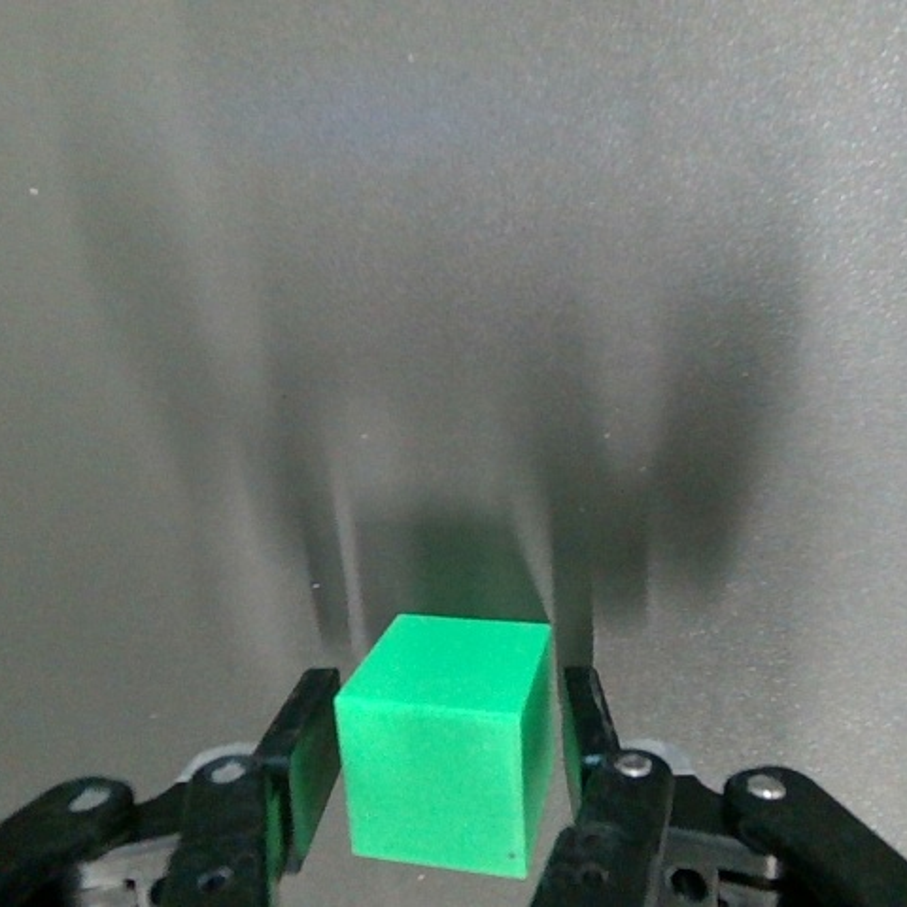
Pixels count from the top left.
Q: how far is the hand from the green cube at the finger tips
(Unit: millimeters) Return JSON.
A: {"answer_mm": 38}
